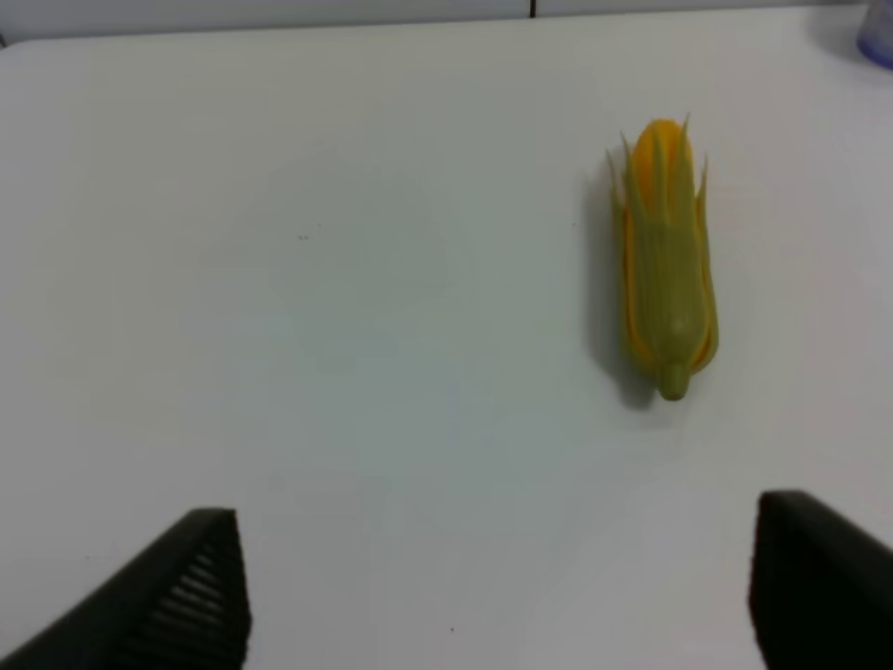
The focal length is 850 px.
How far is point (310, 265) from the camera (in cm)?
48.9
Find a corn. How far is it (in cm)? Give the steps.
Position in the image: (667, 267)
Endpoints: (620, 263), (709, 256)
Apparent size = sqrt((709 - 620)^2 + (263 - 256)^2) = 89 px
Physical size ≈ 4.6 cm
Depth = focal length * physical size / apparent size = 850 * 4.6 / 89 = 43.9 cm
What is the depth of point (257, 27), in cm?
62.7
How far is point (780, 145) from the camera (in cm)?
55.4
